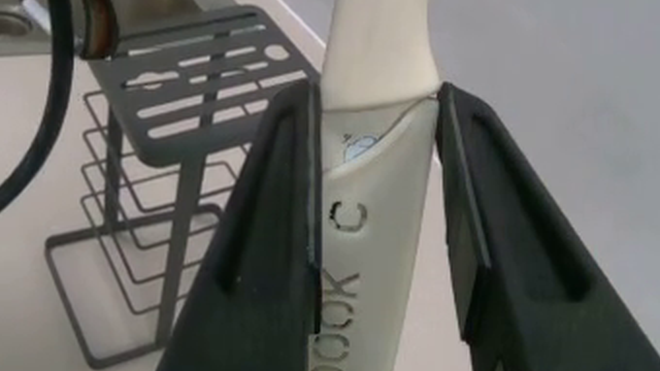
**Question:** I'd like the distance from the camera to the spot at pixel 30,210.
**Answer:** 22 in.

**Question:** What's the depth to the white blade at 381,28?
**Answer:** 4 in.

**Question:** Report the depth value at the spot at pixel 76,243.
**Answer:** 22 in.

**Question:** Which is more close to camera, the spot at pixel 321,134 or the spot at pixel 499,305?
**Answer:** The spot at pixel 499,305.

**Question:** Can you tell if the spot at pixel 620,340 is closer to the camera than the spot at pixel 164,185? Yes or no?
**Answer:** Yes.

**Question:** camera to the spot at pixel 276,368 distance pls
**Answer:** 3 in.

